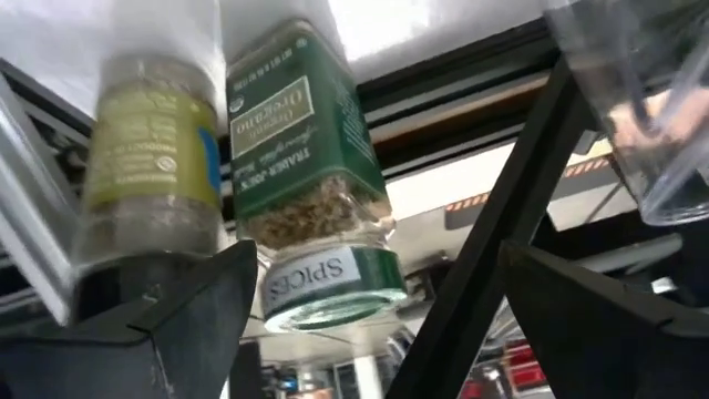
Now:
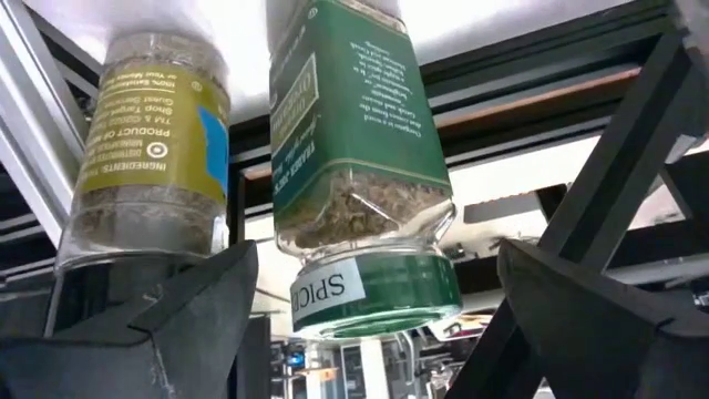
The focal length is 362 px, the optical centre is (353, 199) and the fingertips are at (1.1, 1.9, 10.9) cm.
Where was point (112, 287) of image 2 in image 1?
[122, 290]
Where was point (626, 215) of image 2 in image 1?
[538, 211]
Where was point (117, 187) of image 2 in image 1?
[133, 197]
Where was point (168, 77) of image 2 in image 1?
[170, 99]
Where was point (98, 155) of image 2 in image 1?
[109, 168]
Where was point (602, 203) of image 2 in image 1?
[518, 201]
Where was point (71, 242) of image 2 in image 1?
[84, 249]
